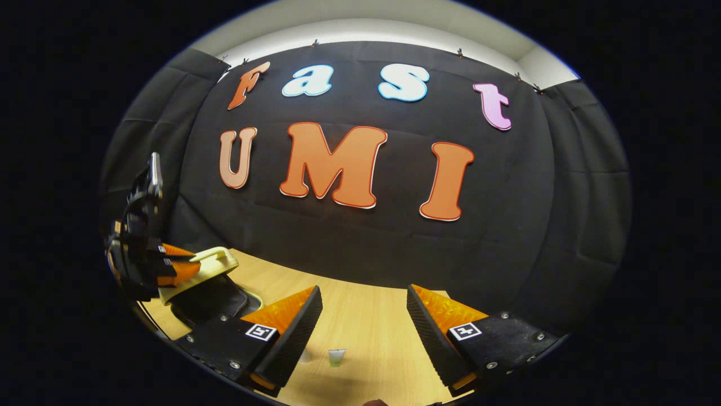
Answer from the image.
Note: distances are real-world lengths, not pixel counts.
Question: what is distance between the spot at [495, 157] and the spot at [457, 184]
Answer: 199 mm

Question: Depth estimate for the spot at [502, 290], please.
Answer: 618 mm

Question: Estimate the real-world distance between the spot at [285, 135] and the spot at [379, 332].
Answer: 824 mm

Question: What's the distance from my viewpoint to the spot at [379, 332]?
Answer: 472 mm

